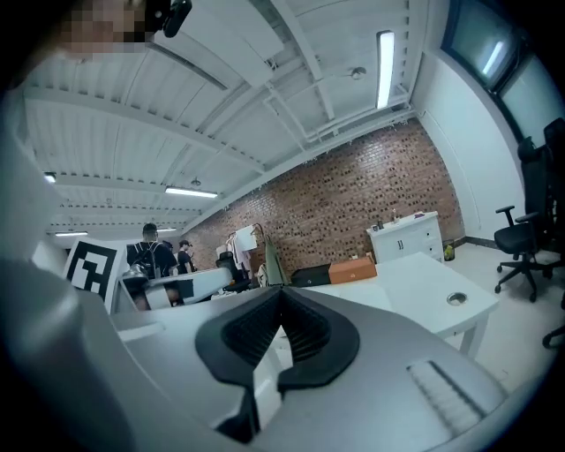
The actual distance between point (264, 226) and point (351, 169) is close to 2.2m.
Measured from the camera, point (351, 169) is 2.1m away.
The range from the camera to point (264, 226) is 3.1m.
